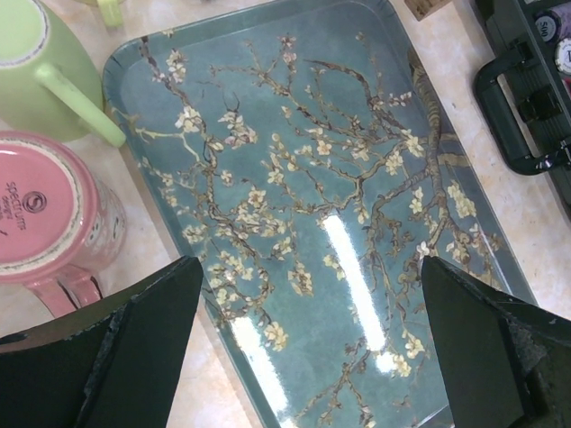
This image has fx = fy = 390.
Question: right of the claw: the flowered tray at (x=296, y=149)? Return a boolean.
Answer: false

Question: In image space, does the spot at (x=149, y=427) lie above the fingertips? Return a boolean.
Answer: false

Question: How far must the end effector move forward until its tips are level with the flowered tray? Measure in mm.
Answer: 212

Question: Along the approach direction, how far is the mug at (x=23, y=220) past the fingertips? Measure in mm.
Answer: 53

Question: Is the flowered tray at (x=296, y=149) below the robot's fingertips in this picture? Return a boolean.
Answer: false

